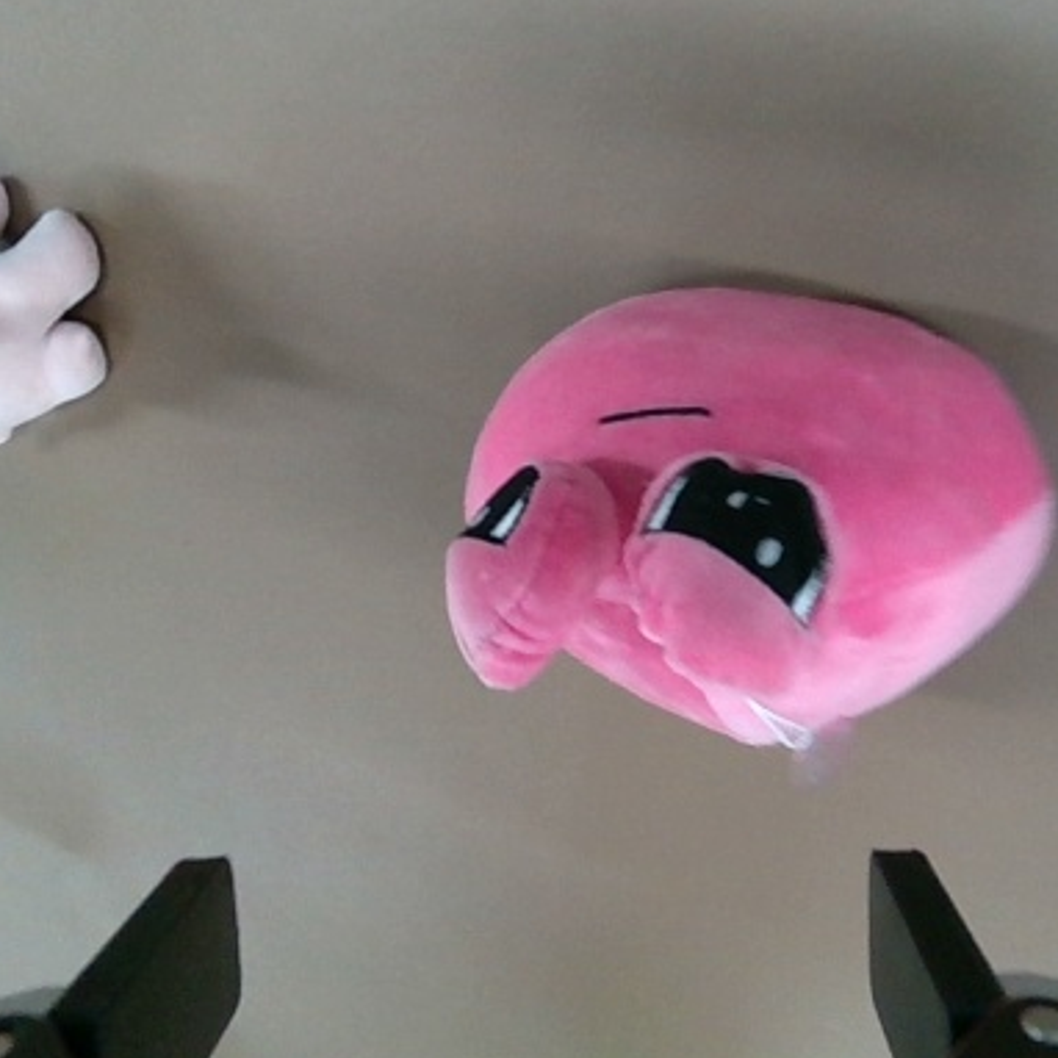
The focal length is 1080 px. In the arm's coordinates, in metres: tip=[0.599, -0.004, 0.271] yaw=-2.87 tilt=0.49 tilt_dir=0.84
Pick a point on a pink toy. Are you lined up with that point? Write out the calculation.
Pink toy: at (774, 505)
Where the gripper would land: (736, 613)
Offset right in the picture ≈ 0.001 m
Offset up in the picture ≈ 0.017 m
Picture right, in the arm's axes = (cos(yaw), sin(yaw)) = (cos(-2.87), sin(-2.87)) = (-0.963, -0.268)
Picture up, in the arm's axes = (-sin(yaw), cos(yaw)) = (0.268, -0.963)
Move = offset right · picture right + offset up · picture up = 0.001 · (-0.963, -0.268) + 0.017 · (0.268, -0.963) = (0.004, -0.017) m
Goal = tip + move = (0.599, -0.004) + (0.004, -0.017) = (0.603, -0.021) m
Length of the move = √(0.004² + (-0.017)²) = 0.017 m
Lined up (within 0.02 m)? 0.017 < 0.02, so yes
